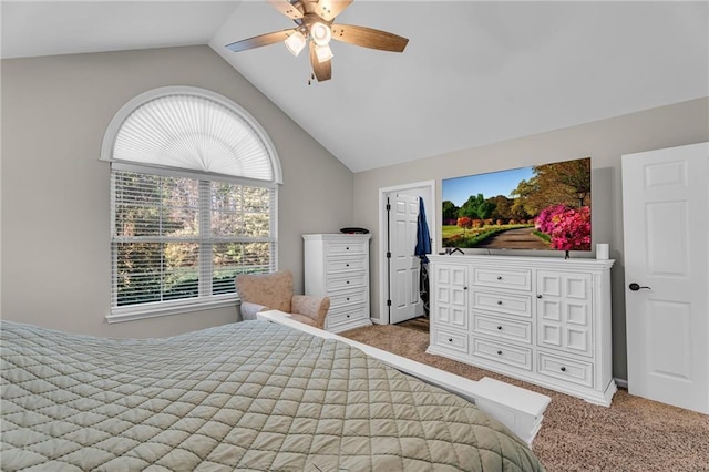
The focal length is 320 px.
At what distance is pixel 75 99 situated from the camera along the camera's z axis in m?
2.78

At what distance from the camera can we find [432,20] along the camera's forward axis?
2.60m

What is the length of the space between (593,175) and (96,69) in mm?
4587

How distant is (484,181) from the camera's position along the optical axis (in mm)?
3486

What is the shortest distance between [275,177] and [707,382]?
4375 millimetres

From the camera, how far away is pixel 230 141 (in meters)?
3.79

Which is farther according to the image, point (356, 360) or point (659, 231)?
point (659, 231)

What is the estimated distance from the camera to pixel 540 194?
10.2ft

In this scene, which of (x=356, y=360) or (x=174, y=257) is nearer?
(x=356, y=360)

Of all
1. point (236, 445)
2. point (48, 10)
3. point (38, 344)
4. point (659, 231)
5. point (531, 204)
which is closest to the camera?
point (236, 445)

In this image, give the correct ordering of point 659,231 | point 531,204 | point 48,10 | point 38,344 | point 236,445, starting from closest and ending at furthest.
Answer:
point 236,445
point 38,344
point 48,10
point 659,231
point 531,204

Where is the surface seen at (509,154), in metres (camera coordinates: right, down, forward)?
(1.65, -0.87, 3.40)

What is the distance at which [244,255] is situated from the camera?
3906mm

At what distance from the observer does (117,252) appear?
3.04m

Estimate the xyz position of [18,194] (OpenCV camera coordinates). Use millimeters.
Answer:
(-2666, -329, 2523)

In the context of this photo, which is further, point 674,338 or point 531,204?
point 531,204

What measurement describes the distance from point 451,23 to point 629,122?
5.68ft

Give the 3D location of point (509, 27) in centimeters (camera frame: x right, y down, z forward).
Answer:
(119, -160, 245)

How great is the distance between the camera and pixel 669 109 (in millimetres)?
2527

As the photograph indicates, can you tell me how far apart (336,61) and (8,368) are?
332 cm

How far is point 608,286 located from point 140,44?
15.5 feet

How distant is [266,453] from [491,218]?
322 centimetres

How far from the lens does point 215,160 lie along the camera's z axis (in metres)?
3.65
